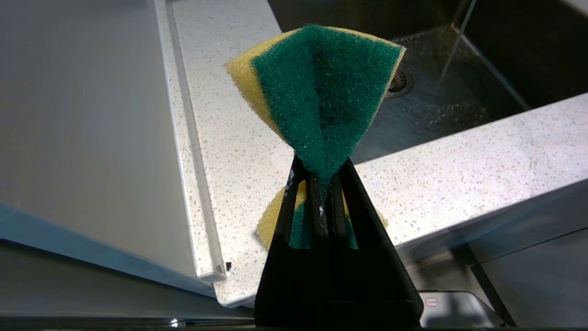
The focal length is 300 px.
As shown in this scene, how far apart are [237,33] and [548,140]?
1.468 ft

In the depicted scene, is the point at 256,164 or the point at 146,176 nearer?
the point at 146,176

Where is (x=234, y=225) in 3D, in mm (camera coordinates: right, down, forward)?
(-65, 60, 324)

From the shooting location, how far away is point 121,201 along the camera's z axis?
0.557 feet

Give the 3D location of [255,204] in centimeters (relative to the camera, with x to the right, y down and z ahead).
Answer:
(-4.4, 3.9, 33.7)

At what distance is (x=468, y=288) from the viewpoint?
3.128ft

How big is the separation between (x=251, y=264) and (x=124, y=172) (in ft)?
0.530

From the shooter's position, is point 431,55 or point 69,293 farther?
point 431,55

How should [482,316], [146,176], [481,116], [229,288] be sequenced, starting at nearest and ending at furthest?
[146,176] → [229,288] → [481,116] → [482,316]

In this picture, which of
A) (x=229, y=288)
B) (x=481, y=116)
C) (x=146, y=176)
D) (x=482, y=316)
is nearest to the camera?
(x=146, y=176)

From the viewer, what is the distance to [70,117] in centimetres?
14.7

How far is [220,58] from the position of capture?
17.53 inches

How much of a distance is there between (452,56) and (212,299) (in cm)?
75.1

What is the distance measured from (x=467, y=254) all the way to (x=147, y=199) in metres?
1.087

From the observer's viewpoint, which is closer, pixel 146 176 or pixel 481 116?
pixel 146 176

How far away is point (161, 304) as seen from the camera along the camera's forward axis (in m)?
0.239

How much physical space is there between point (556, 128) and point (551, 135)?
1.4cm

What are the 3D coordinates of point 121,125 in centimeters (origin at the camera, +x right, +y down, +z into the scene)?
(-11.7, -3.0, 20.2)

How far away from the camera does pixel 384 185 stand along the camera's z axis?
0.336 metres

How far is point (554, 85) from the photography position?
53.8cm

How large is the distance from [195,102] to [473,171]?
1.174 ft

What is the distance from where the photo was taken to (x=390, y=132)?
63.9 cm

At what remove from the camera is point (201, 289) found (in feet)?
0.904
